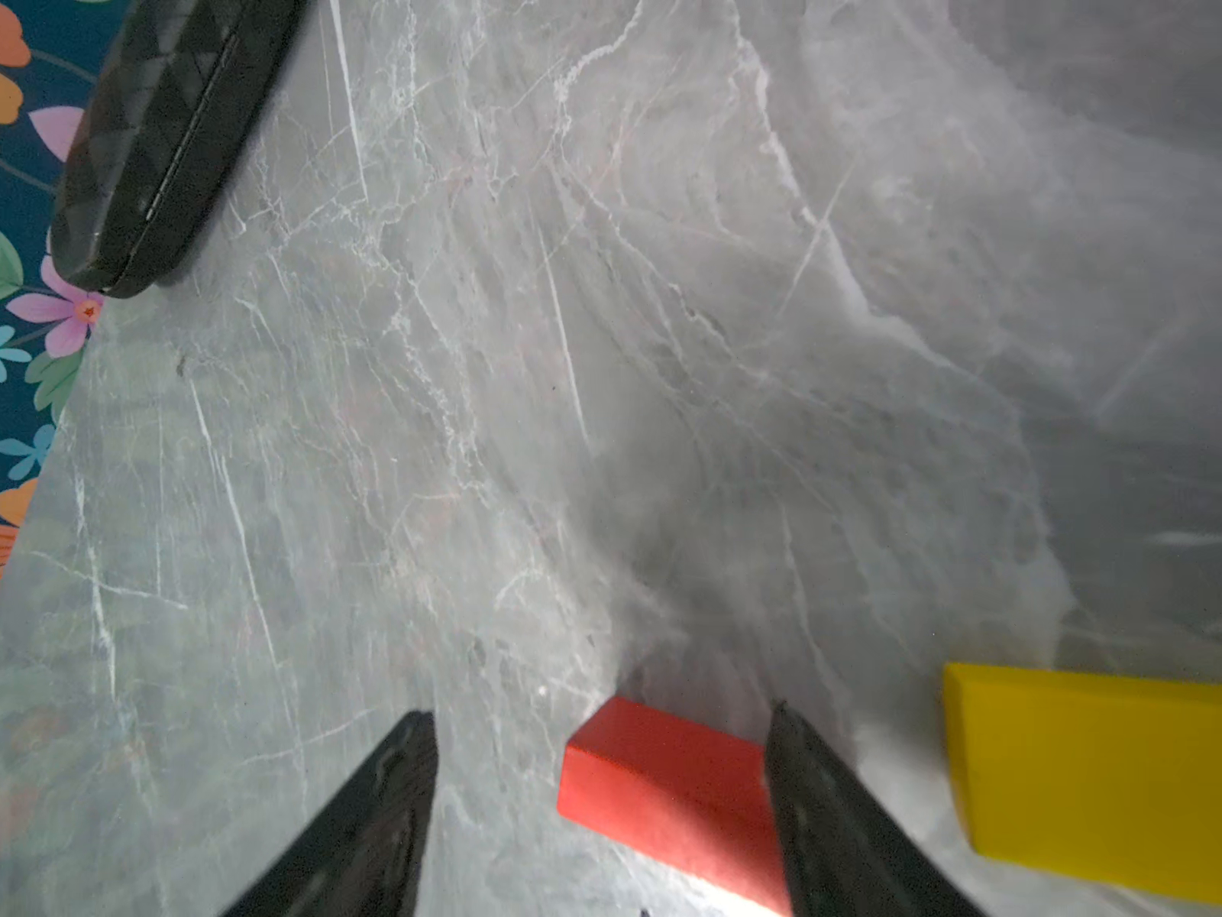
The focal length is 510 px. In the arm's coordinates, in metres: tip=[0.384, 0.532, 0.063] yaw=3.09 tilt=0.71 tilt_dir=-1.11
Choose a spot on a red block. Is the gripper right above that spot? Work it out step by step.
Red block: pixel (661, 781)
Going straight down, the gripper lands at: (649, 678)
Error right in the picture ≈ 0.010 m
Error up in the picture ≈ -0.013 m
Picture right, in the arm's axes = (cos(yaw), sin(yaw)) = (cos(3.09), sin(3.09)) = (-0.999, 0.052)
Picture up, in the arm's axes = (-sin(yaw), cos(yaw)) = (-0.052, -0.999)
Move = error right · picture right + error up · picture up = 0.010 · (-0.999, 0.052) + (-0.013) · (-0.052, -0.999) = (-0.009, 0.014) m
Goal = tip + move = (0.384, 0.532) + (-0.009, 0.014) = (0.375, 0.546) m
Distance to move = √((-0.009)² + 0.014²) = 0.017 m
Lined up (within 0.02 m)? 0.017 < 0.02, so yes
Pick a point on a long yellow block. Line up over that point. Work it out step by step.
Long yellow block: pixel (1129, 781)
Going straight down, the gripper lands at: (649, 678)
Error right in the picture ≈ 0.089 m
Error up in the picture ≈ -0.004 m
Picture right, in the arm's axes = (cos(yaw), sin(yaw)) = (cos(3.09), sin(3.09)) = (-0.999, 0.052)
Picture up, in the arm's axes = (-sin(yaw), cos(yaw)) = (-0.052, -0.999)
Move = error right · picture right + error up · picture up = 0.089 · (-0.999, 0.052) + (-0.004) · (-0.052, -0.999) = (-0.089, 0.009) m
Goal = tip + move = (0.384, 0.532) + (-0.089, 0.009) = (0.295, 0.541) m
Distance to move = √((-0.089)² + 0.009²) = 0.089 m
Lined up to begin with (within 0.02 m)? 0.089 ≥ 0.02, so no
